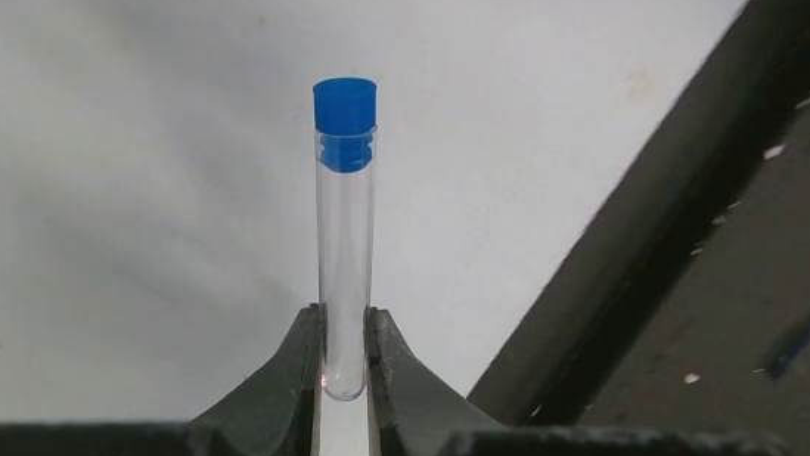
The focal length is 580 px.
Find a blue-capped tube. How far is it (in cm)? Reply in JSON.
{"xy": [345, 126], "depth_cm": 11.4}
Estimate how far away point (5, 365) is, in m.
0.189
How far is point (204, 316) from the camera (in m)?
0.196
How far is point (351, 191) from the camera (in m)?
0.124
